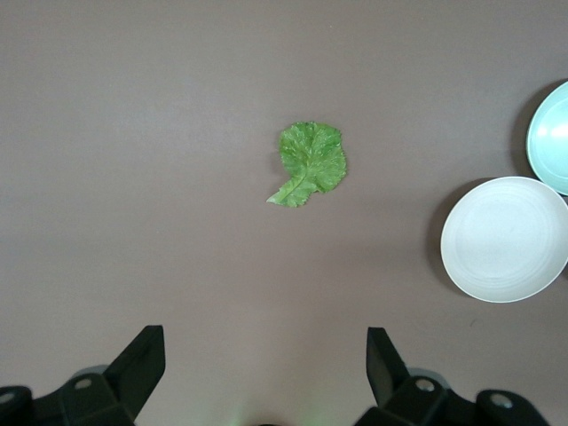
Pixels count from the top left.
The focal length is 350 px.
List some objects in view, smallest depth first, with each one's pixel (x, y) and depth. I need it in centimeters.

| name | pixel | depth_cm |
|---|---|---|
| white plate | [548, 131] | 57.5 |
| green lettuce leaf | [312, 154] | 59.8 |
| white plate | [506, 240] | 60.8 |

